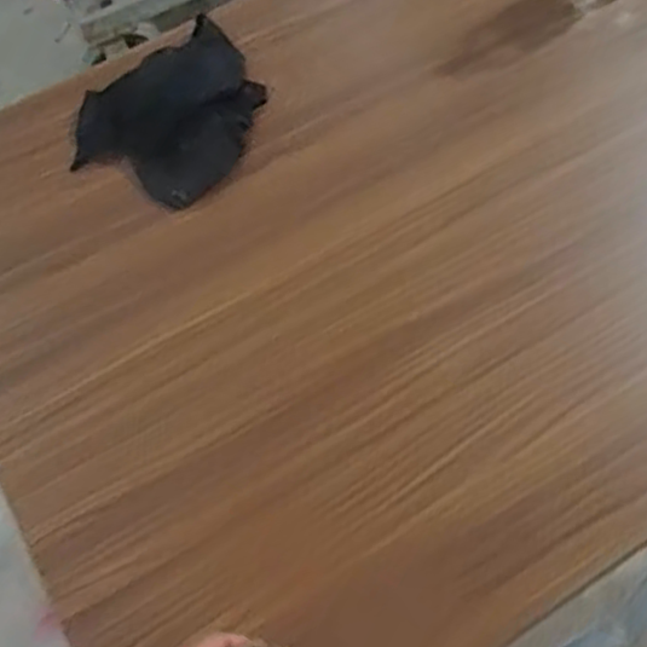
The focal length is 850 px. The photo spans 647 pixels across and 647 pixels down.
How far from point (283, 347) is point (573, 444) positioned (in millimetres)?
240

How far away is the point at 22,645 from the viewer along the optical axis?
145.7 cm

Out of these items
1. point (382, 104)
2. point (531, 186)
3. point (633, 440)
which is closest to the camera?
point (633, 440)

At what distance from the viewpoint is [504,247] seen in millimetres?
730

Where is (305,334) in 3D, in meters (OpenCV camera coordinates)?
(-0.015, 0.009, 0.702)

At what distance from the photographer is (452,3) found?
0.903 meters

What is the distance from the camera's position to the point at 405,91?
854 mm

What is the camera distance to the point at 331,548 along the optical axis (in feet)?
1.993

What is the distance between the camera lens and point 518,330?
68.2 centimetres

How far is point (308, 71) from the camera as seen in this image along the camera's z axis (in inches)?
34.11

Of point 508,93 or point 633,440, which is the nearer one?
point 633,440

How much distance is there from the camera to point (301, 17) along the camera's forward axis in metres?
0.911

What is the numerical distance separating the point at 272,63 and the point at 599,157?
0.338 meters

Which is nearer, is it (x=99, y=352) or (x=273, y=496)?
(x=273, y=496)

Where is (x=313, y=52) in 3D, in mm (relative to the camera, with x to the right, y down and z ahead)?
(-10, -278, 879)

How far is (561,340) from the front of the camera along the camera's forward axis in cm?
67.1

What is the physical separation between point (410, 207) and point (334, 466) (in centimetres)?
25.8

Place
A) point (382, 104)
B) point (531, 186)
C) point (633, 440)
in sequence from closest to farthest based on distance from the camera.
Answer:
point (633, 440), point (531, 186), point (382, 104)

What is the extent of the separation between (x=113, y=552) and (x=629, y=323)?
43.2 cm

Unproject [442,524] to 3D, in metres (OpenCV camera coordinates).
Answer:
(0.085, 0.144, 0.607)

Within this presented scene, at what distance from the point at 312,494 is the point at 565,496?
0.183m

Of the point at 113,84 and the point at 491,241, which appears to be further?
the point at 113,84

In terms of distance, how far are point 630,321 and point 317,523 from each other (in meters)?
0.295
